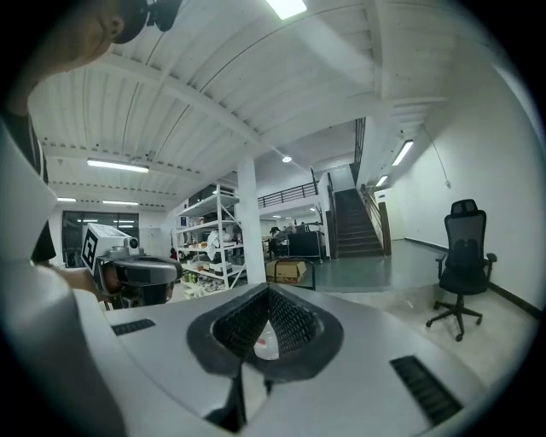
**Which one is deeper in the image, the surface at 182,237 or the surface at 371,245? Reply in plain English.**
It's the surface at 182,237.

**Looking at this photo, what's the depth of the surface at 188,144 (centimeters)? Reply in plain English.**
Depth: 195 cm.

**Using depth, how far is the surface at 213,142 from the surface at 182,237 (centimeters)? Reply in plain English.**
Straight line: 529 cm.

**Range to the surface at 245,277 (centimeters)? Reply in plain English.**
246 cm.

**What distance separates the surface at 315,191 from the camera (centimeters)? Reply in plain English.**
775 cm or so.

